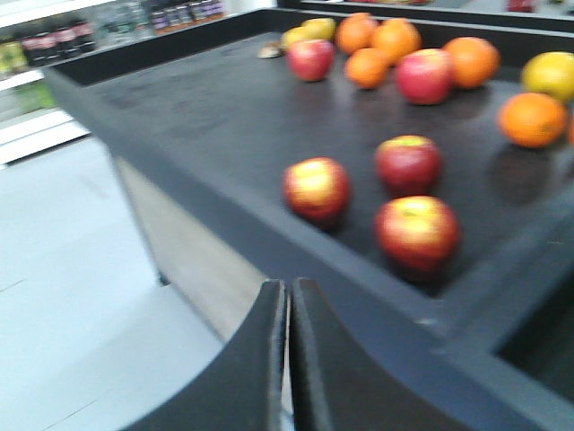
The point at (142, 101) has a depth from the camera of 40.4 inches.
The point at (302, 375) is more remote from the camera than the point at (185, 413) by 1.1 inches.
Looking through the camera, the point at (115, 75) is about 48.3 inches away.
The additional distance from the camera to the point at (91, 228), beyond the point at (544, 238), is 60.5 inches.
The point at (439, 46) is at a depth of 39.7 inches.
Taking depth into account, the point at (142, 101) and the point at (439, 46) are 27.2 inches apart.
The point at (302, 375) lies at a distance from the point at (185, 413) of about 1.3 inches.
